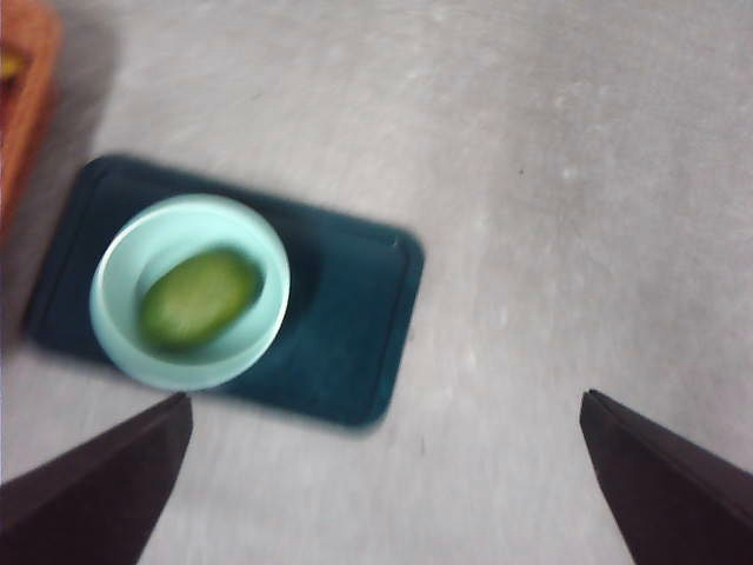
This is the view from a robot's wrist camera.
What's the sideways correction so the jaws line up with the avocado at (201,298)?
A) 12.0 cm to the right
B) 12.0 cm to the left
B

Moving forward 40 cm along where it's aimed, does the hand stay short of the avocado at (201,298)?
A) No
B) Yes
A

